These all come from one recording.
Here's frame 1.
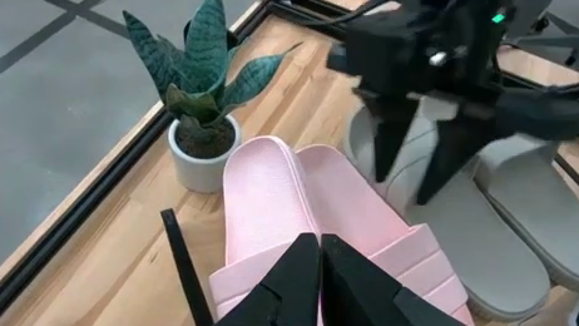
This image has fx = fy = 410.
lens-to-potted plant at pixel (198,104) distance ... 16.8 inches
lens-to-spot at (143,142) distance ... 23.1 inches
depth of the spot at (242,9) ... 88.3 inches
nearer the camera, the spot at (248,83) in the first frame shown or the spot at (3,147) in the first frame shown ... the spot at (248,83) in the first frame shown
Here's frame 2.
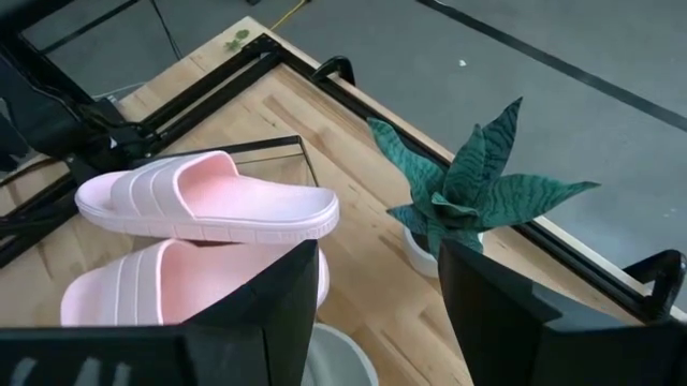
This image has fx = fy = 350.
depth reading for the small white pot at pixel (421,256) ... 16.6 inches
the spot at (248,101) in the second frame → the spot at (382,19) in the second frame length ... 69.9 inches
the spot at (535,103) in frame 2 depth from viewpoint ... 67.8 inches
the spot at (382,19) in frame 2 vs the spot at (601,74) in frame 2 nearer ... the spot at (601,74) in frame 2
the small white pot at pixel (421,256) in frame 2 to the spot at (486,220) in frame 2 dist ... 4.4 inches
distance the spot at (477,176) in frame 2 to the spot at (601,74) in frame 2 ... 75.6 inches
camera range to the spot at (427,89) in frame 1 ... 12.2 inches
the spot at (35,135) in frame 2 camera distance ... 19.0 inches
